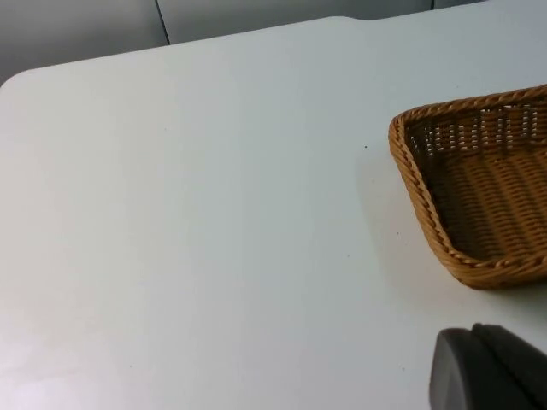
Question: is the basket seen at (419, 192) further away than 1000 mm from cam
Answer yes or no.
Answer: no

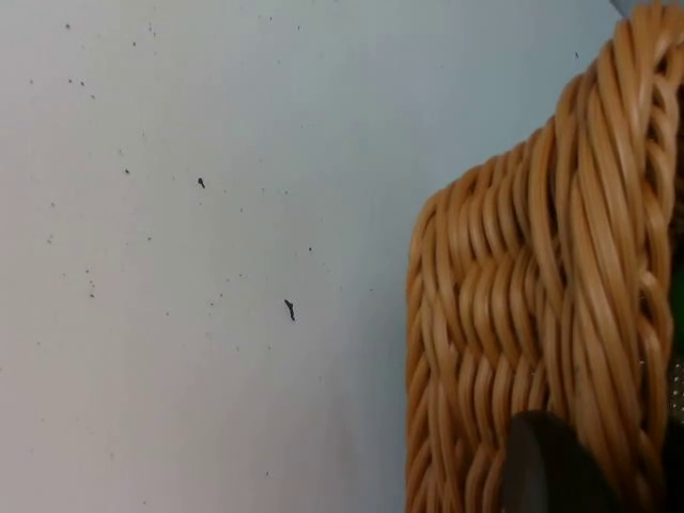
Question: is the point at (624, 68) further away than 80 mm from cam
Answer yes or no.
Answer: yes

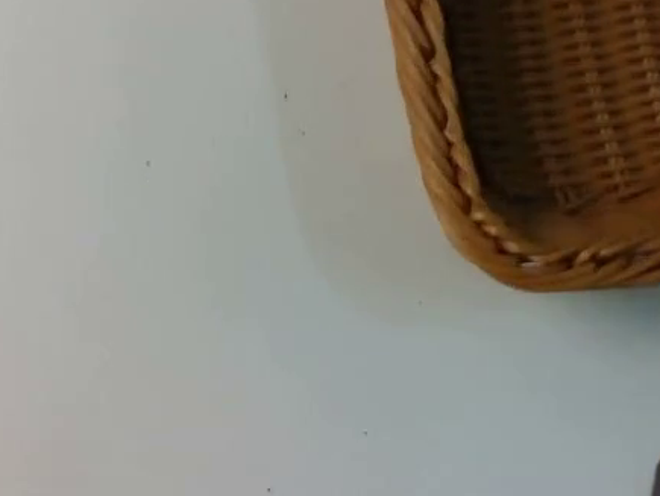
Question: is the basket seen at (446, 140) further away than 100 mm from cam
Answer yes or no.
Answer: yes

